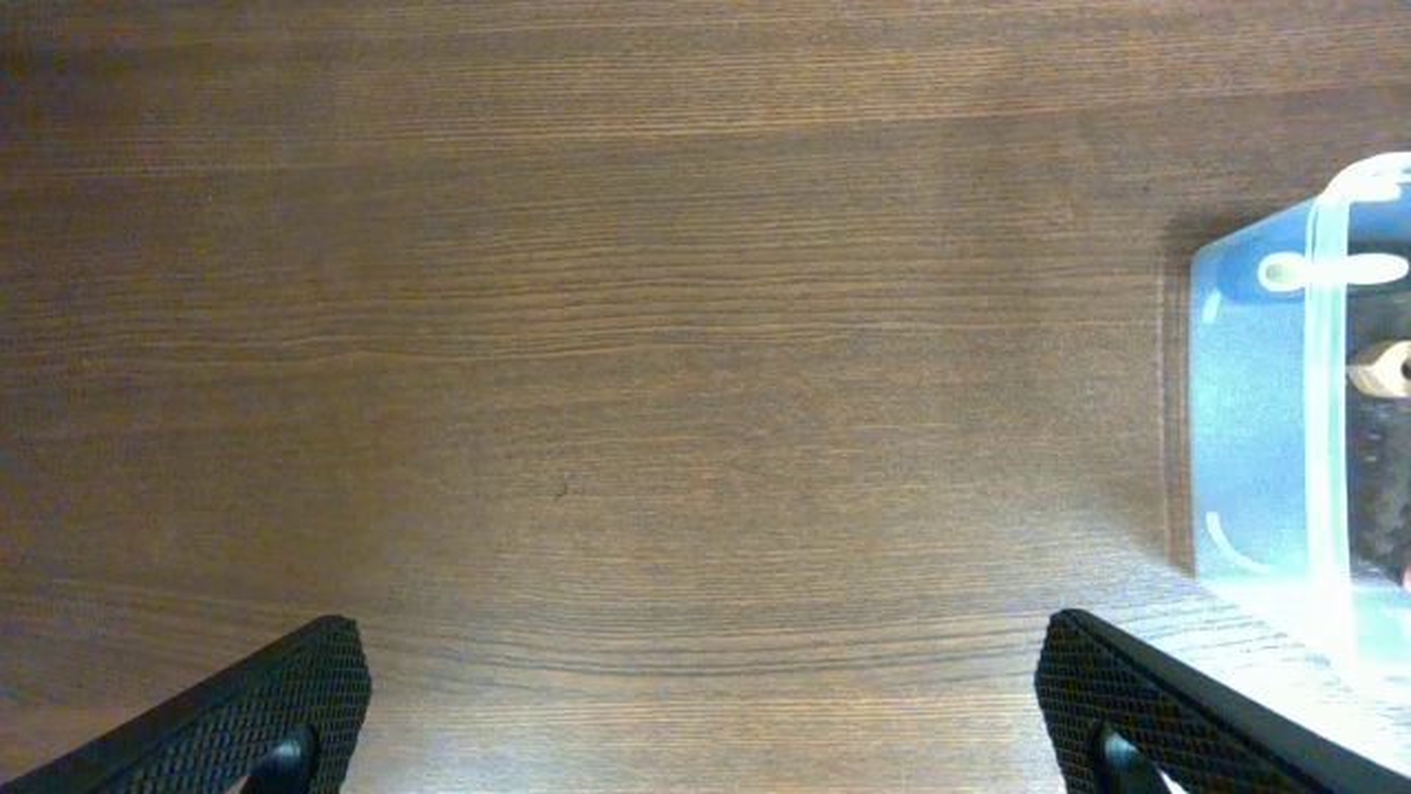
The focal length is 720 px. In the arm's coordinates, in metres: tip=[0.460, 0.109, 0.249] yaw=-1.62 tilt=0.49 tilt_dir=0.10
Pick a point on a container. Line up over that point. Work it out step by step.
Container: at (1257, 373)
Where the gripper would land: (746, 482)
Gap right in the image ≈ 0.241 m
Gap up in the image ≈ 0.053 m
Image right, in the arm's axes = (cos(yaw), sin(yaw)) = (cos(-1.62), sin(-1.62)) = (-0.049, -0.999)
Image up, in the arm's axes = (-sin(yaw), cos(yaw)) = (0.999, -0.049)
Move = gap right × image right + gap up × image up = 0.241 × (-0.049, -0.999) + 0.053 × (0.999, -0.049) = (0.041, -0.243) m
Target = tip + move = (0.460, 0.109) + (0.041, -0.243) = (0.501, -0.134) m
Length of the move = √(0.041² + (-0.243)²) = 0.246 m
Lined up before the move (within 0.02 m)? 0.246 ≥ 0.02, so no
